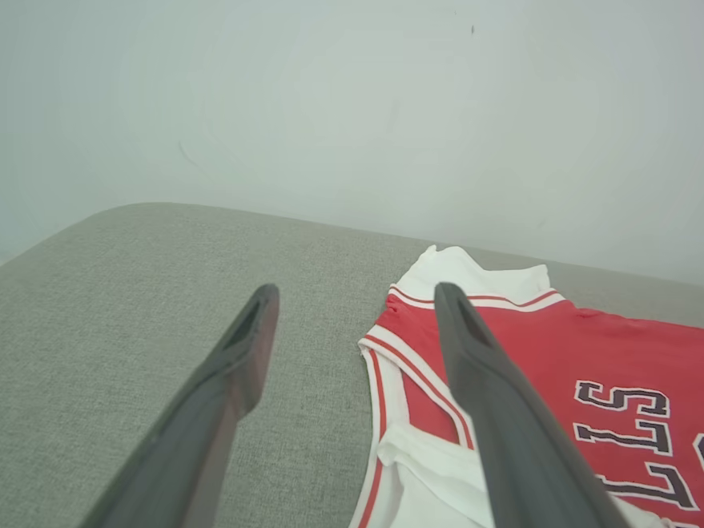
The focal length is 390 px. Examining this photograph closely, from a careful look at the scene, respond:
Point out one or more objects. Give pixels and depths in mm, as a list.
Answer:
- jersey [640,380]: 275 mm

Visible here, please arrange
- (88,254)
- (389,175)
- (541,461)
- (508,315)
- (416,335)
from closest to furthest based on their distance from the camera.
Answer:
(541,461)
(416,335)
(508,315)
(88,254)
(389,175)

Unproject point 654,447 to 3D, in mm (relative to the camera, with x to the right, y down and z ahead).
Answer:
(188, 113, 226)

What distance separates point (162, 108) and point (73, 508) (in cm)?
57.7

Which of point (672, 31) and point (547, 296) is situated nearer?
point (547, 296)

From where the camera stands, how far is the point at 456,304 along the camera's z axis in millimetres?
97

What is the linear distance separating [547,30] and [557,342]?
1.454 ft

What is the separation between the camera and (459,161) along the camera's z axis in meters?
0.600

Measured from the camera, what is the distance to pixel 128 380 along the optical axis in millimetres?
232

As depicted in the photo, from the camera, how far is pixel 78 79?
590mm

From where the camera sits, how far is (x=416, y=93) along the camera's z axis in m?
0.565

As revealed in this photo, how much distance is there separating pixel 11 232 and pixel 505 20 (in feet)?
2.956

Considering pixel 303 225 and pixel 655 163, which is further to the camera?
pixel 655 163

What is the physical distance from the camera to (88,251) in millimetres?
367

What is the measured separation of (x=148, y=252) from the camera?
370mm

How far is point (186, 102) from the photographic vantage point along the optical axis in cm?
59.4

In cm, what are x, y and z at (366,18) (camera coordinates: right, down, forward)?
(2.0, -33.0, 53.2)

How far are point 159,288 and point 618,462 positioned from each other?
0.344 metres
